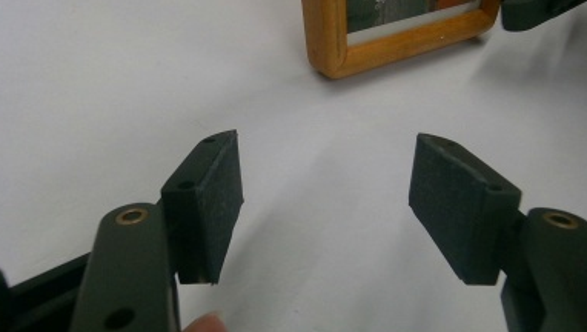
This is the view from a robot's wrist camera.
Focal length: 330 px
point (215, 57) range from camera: 180 mm.
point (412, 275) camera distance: 128 mm.
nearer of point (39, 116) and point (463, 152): Point (463, 152).
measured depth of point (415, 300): 124 mm.
